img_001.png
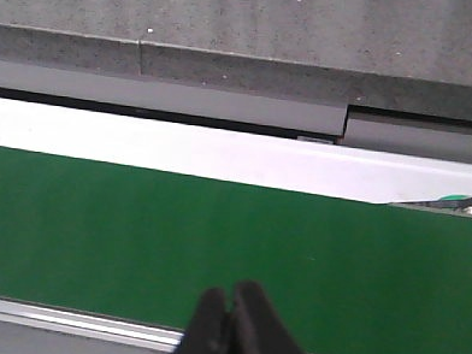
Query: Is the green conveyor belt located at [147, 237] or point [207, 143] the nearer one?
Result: the green conveyor belt located at [147, 237]
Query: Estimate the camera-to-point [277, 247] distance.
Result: 16.7 in
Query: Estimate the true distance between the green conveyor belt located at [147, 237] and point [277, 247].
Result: 3.7 in
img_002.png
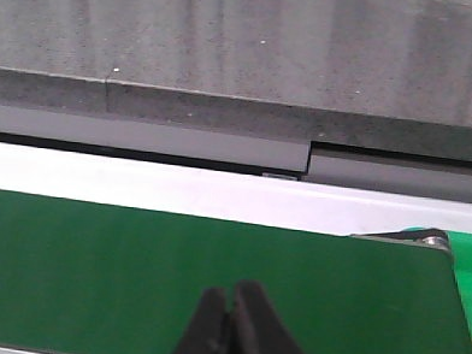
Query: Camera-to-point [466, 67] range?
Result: 28.3 in
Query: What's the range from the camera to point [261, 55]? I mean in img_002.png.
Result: 27.9 in
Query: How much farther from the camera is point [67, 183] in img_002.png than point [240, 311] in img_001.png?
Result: 20.6 in
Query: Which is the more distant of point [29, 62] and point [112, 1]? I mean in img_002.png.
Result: point [112, 1]
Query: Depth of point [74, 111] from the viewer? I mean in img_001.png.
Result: 26.5 in
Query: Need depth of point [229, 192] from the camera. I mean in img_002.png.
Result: 25.0 in
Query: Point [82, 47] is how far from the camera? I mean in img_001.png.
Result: 24.6 in
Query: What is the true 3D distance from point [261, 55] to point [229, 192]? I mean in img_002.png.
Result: 7.1 in
